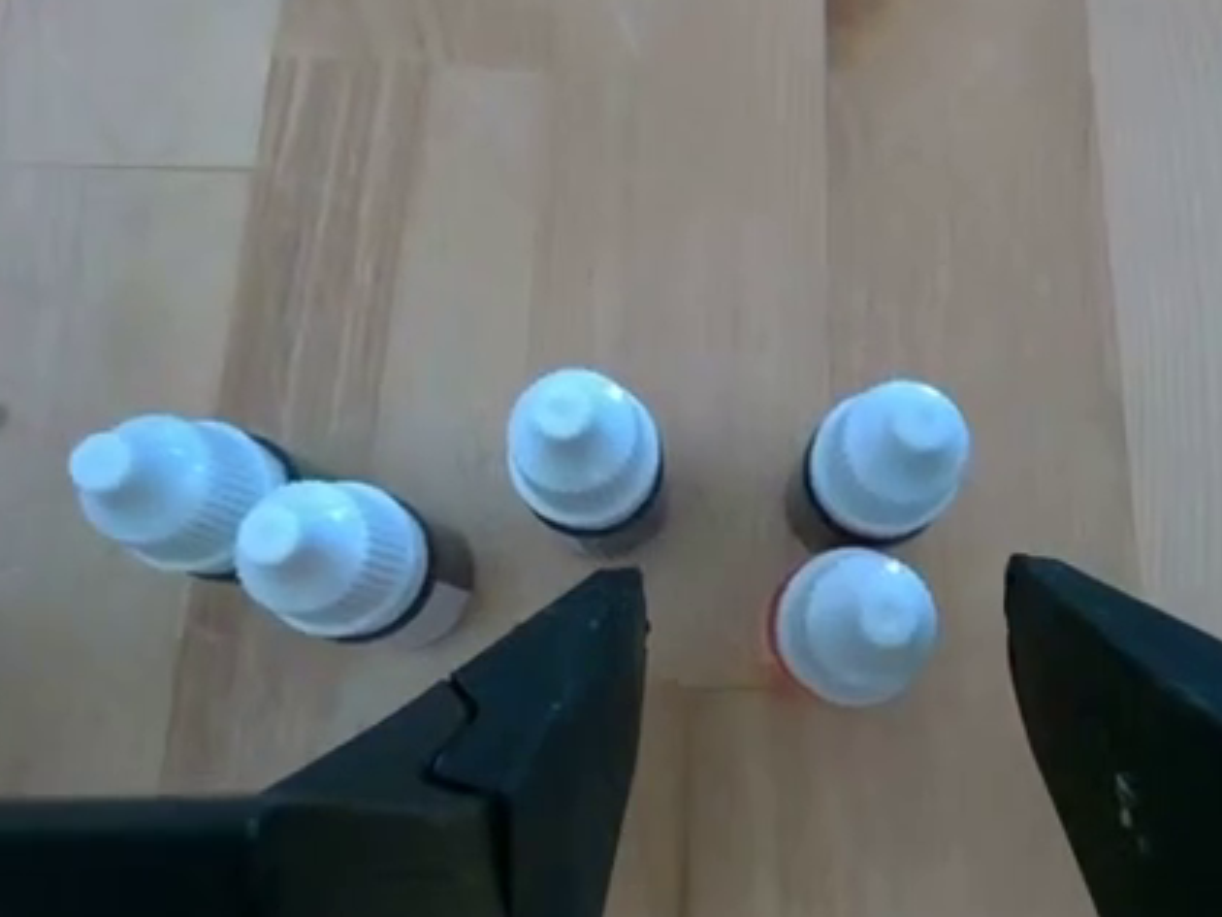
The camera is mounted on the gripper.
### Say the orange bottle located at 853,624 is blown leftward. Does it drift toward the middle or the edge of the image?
the middle

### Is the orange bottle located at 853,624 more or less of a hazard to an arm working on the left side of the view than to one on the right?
less

